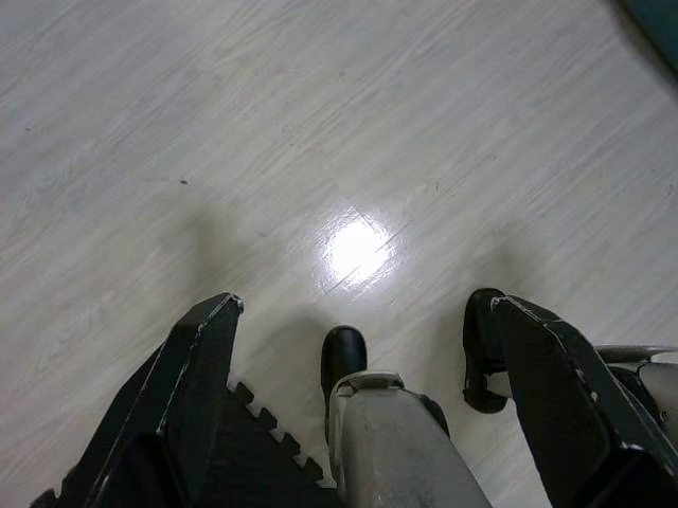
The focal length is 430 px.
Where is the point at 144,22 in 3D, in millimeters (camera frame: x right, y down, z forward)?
(-292, -341, 634)

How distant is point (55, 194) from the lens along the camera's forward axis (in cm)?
63.2

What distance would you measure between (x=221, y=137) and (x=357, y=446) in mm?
537

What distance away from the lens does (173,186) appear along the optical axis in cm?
64.3

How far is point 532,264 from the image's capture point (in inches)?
27.05

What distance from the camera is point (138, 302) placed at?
25.36 inches

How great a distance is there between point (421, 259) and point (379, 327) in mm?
123

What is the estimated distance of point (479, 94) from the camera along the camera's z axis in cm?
67.2

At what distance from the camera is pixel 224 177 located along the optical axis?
648 mm

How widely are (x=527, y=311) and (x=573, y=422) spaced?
0.029 metres

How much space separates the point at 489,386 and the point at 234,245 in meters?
0.432

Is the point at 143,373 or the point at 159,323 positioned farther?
the point at 159,323

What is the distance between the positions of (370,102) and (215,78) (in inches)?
9.25

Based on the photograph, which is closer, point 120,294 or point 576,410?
point 576,410

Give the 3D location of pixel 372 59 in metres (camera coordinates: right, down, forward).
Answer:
(0.046, -0.296, 0.658)

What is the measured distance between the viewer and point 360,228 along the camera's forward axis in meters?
0.662

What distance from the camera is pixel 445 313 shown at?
26.61 inches

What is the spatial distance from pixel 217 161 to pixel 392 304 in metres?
0.343

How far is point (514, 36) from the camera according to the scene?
26.58 inches

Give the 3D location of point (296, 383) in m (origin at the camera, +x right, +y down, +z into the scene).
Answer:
(-0.071, 0.201, 0.663)

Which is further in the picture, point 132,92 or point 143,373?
point 132,92
